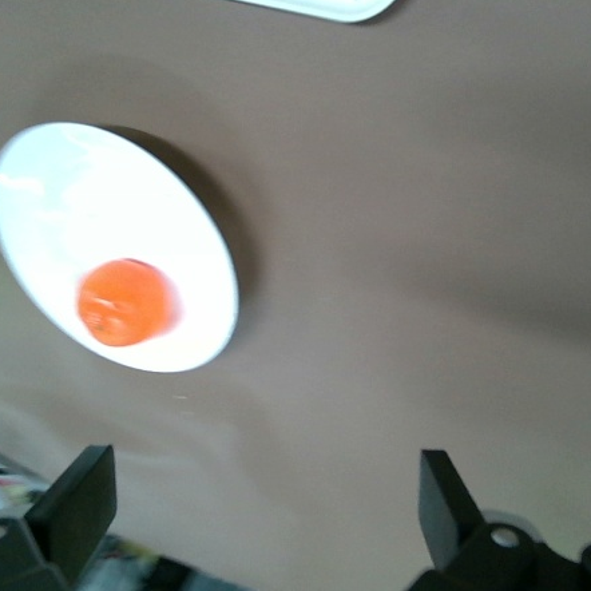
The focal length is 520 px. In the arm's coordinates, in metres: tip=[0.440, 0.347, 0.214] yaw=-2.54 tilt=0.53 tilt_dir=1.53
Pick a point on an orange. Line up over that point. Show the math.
Orange: at (129, 300)
Spot straight below the gripper: (393, 206)
Gap right in the picture ≈ -0.191 m
Gap up in the picture ≈ -0.088 m
Picture right, in the arm's axes = (cos(yaw), sin(yaw)) = (cos(-2.54), sin(-2.54)) = (-0.824, -0.566)
Picture up, in the arm's axes = (-sin(yaw), cos(yaw)) = (0.566, -0.824)
Move = gap right × picture right + gap up × picture up = -0.191 × (-0.824, -0.566) + (-0.088) × (0.566, -0.824) = (0.108, 0.181) m
New position = tip + move = (0.440, 0.347) + (0.108, 0.181) = (0.548, 0.528) m
Distance to move = √(0.108² + 0.181²) = 0.211 m
Lined up already (within 0.02 m)? 0.211 ≥ 0.02, so no
